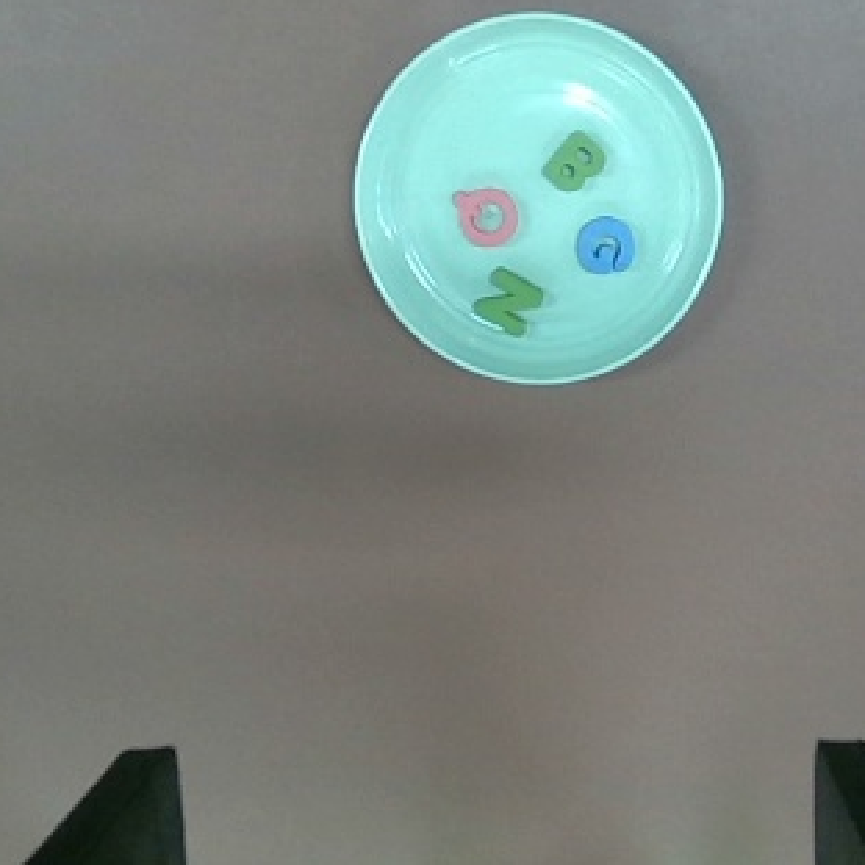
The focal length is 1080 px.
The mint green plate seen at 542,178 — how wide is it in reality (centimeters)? around 19.7 centimeters
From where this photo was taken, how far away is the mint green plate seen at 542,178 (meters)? around 0.594 meters
